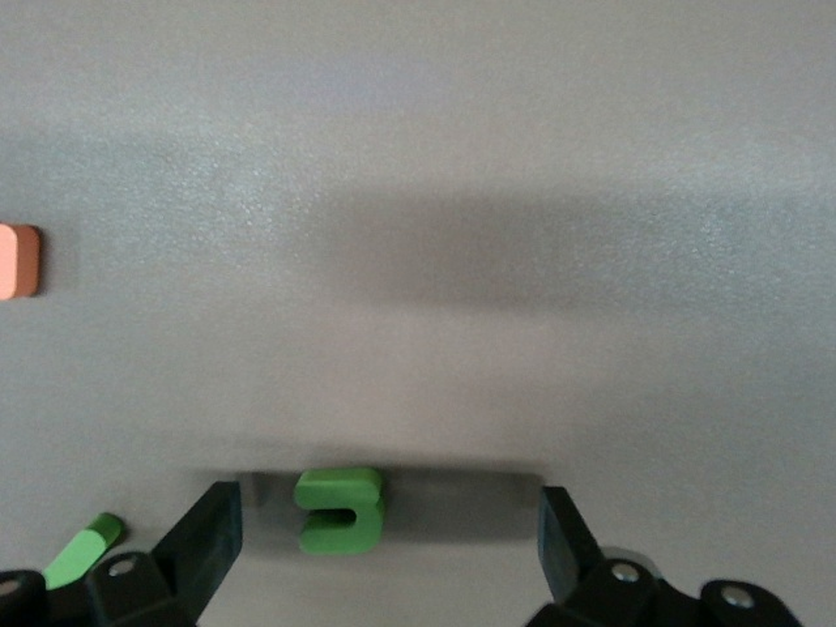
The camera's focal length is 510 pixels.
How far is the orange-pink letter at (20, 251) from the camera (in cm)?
13.5
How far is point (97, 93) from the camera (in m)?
0.129
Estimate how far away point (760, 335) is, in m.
0.140
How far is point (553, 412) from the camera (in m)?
0.145
